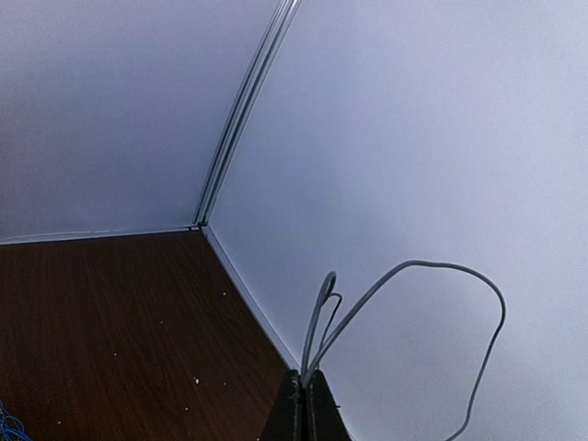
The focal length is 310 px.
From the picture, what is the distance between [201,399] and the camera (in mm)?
431

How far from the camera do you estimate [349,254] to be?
19.27 inches

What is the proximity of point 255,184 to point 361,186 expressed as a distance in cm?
26.3

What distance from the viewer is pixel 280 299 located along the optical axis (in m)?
0.612

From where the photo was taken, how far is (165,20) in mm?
435

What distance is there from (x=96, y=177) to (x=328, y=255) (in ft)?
1.605

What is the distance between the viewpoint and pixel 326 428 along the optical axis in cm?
6.1

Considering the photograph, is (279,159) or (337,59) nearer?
(337,59)

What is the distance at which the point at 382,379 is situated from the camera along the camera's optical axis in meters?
0.444

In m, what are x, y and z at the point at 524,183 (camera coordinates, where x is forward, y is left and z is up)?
(0.294, -0.270, 0.043)

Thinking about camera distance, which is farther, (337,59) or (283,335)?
(283,335)

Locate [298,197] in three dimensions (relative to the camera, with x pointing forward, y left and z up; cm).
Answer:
(56.3, -0.8, 4.1)

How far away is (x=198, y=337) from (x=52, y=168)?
432mm

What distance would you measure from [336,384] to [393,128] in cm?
44.6

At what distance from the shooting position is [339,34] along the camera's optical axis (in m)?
0.467

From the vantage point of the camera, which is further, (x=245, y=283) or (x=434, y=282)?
(x=245, y=283)

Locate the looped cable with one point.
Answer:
(380,283)

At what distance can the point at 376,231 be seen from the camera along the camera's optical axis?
0.450 m
